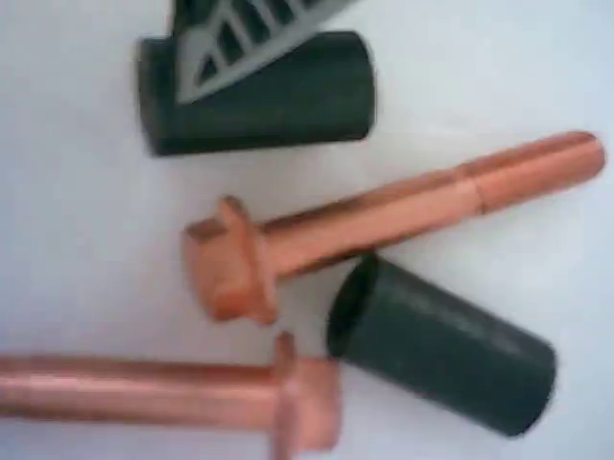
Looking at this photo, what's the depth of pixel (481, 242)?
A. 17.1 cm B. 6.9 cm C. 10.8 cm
A
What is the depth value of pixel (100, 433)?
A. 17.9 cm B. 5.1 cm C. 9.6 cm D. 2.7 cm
A
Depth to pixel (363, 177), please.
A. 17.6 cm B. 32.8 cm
A
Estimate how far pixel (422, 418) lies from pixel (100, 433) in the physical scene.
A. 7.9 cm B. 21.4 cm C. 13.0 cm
C
